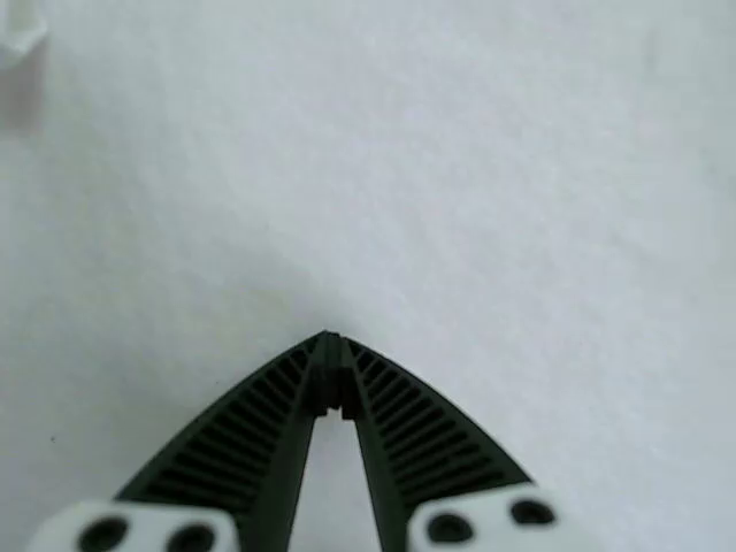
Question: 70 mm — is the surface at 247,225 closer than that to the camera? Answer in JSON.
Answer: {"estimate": false}

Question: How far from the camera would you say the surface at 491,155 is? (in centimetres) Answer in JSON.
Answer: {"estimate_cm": 11.3}

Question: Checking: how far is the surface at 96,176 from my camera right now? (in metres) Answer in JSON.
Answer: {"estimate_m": 0.124}

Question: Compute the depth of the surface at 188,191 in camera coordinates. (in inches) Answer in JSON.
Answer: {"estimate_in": 4.8}

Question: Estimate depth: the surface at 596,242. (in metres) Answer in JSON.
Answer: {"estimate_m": 0.114}

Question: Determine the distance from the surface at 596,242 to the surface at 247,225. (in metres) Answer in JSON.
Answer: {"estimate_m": 0.079}

